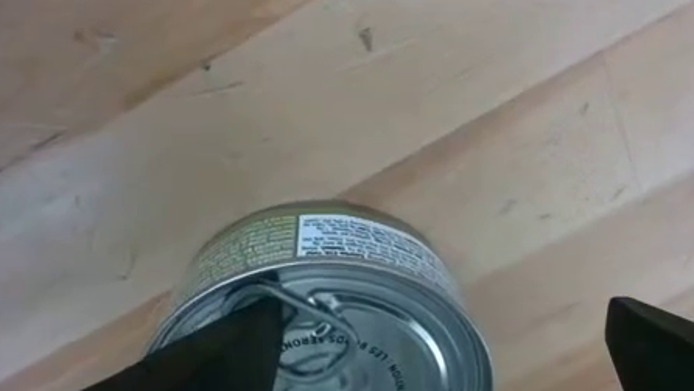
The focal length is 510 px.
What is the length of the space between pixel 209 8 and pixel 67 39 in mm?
31

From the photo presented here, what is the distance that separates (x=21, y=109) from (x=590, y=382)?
0.188 meters

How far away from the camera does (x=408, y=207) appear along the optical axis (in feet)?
0.453

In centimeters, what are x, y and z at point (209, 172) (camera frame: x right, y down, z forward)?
(-3.4, -0.6, 13.1)

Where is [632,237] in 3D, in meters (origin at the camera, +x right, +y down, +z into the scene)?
(0.088, 0.013, 0.146)

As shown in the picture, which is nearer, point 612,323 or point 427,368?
point 612,323

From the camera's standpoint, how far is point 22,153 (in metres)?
0.126

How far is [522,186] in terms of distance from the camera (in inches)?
5.40

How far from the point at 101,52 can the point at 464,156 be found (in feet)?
0.290

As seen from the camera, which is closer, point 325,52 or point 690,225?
point 325,52

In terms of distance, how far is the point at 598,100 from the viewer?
12.9 centimetres

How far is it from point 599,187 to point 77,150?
0.449ft

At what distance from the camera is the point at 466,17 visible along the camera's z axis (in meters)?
0.119

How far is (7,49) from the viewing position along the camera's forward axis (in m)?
0.117

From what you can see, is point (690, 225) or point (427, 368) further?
point (690, 225)

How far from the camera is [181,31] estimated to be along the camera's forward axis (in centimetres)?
11.8

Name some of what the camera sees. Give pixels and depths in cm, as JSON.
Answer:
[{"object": "can", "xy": [327, 355], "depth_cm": 12.4}]

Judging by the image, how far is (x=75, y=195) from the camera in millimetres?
131
